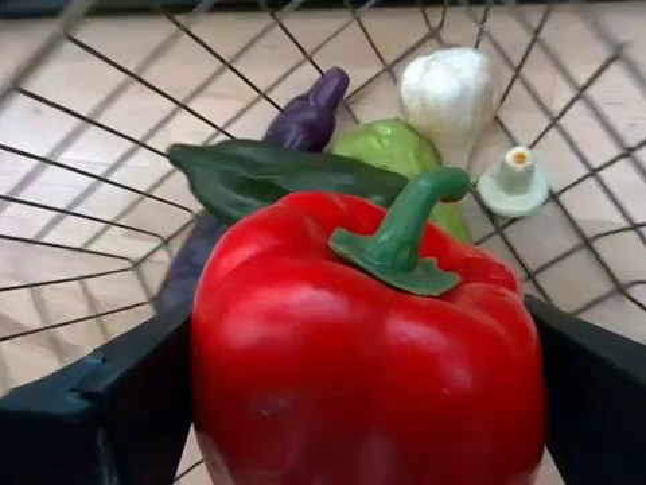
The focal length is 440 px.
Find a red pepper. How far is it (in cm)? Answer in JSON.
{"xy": [368, 363], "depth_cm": 7.0}
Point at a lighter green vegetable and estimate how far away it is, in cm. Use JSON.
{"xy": [382, 143], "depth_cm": 20.4}
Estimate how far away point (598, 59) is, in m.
0.208
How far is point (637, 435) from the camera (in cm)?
6.8
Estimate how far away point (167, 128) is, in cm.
30.8
